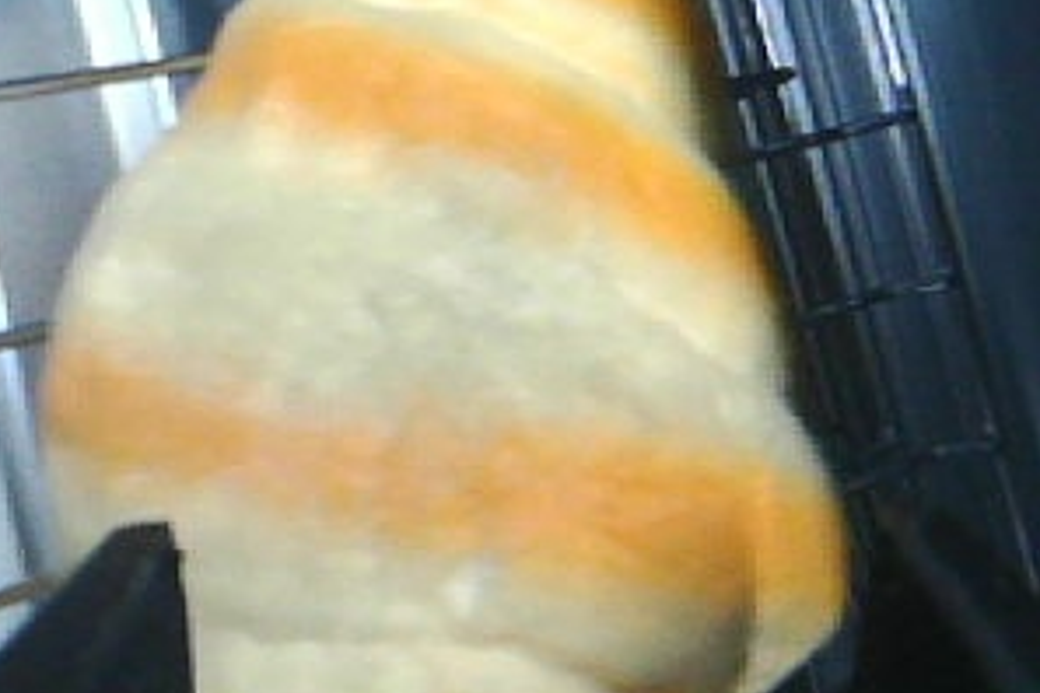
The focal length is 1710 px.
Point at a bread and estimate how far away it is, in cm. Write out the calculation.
Location: (418, 334)
Edge pixels: (46, 433), (777, 323)
Size in the image = sqrt((777 - 46)**2 + (433 - 323)**2) = 739 px
Physical size ~ 7.2 cm
Distance = focal length * physical size / size in the image = 1710 * 7.2 / 739 = 16.7 cm
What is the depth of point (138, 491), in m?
0.147
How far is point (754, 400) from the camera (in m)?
0.165
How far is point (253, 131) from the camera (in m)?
0.165
